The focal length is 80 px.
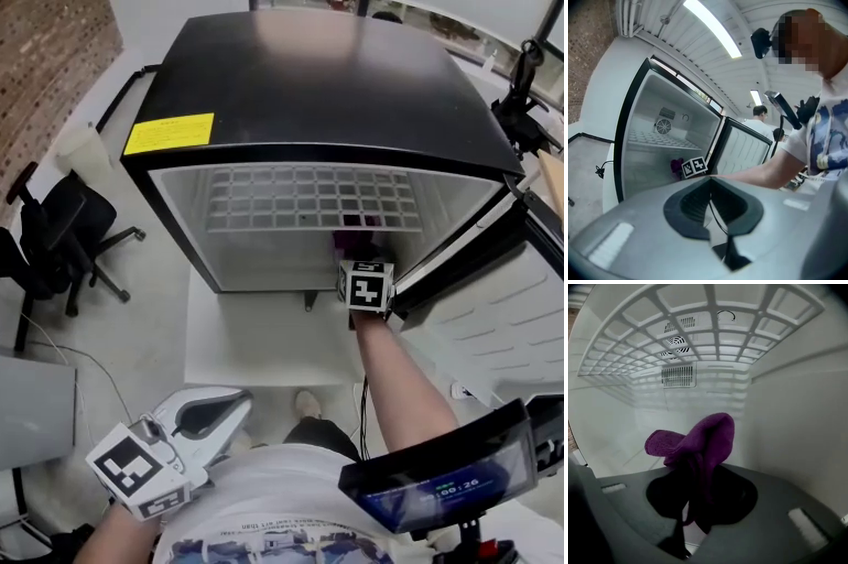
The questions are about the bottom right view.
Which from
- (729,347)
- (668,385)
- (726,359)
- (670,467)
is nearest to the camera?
(670,467)

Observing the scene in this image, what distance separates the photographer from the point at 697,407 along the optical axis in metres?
0.188

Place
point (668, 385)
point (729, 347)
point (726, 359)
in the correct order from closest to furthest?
point (729, 347)
point (726, 359)
point (668, 385)

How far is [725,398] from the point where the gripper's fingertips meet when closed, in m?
0.135

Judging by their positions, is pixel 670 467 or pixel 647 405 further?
pixel 647 405

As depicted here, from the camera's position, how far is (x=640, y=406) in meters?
0.208

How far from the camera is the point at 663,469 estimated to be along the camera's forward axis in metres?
0.068

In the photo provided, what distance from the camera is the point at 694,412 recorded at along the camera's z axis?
0.193 meters

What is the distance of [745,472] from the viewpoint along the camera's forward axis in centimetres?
6.6

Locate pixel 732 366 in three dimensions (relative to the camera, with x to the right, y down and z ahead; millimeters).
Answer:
(52, -118, 146)

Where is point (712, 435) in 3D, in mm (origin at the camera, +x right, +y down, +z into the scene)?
(6, 13, 95)

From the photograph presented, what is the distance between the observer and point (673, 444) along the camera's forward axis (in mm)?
86

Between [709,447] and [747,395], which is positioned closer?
[709,447]

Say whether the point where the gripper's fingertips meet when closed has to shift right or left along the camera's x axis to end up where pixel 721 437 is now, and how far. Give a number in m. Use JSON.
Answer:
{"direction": "right", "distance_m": 0.028}

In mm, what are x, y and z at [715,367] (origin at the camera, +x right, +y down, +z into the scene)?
(18, -120, 152)

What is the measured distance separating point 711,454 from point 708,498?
0.060 metres

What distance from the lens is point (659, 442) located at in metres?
0.082

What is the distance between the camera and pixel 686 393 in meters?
0.181

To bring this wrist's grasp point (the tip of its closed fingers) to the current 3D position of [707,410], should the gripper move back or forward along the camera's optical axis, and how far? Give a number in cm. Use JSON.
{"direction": "forward", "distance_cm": 7.9}

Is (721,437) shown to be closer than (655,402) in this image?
Yes

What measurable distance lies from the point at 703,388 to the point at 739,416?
0.100 metres

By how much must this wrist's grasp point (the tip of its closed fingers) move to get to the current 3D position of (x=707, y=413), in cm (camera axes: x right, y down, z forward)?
(1.1, -7.6, 8.1)

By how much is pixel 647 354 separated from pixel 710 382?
13.4cm

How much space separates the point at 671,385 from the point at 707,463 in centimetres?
18.8

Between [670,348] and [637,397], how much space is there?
0.653ft

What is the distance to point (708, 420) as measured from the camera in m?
0.094

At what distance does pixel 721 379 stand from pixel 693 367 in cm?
6.9
